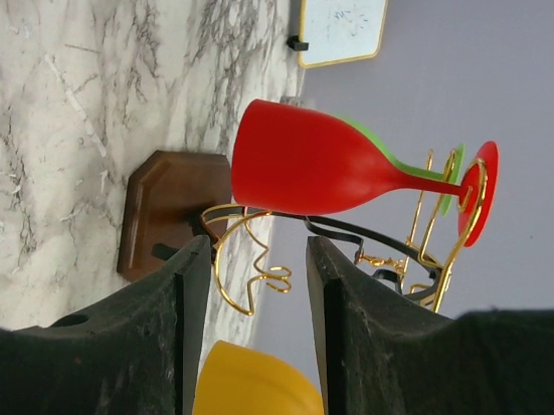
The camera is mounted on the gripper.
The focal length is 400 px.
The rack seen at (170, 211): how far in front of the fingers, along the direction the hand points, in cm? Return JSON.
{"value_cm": 15.8}

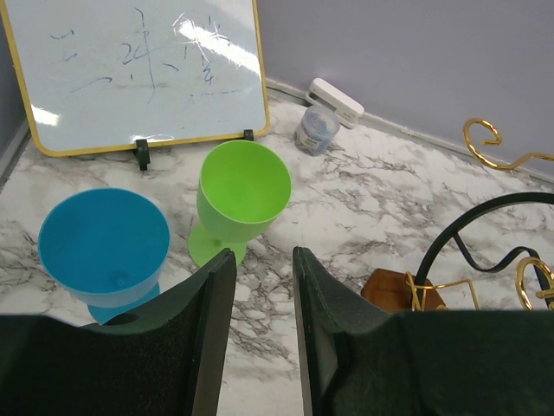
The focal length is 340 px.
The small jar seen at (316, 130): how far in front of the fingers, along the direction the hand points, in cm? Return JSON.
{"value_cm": 33.6}

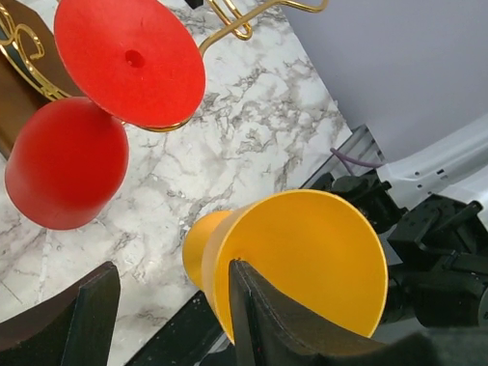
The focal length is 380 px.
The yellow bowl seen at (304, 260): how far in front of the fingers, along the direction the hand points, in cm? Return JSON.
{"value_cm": 3.2}

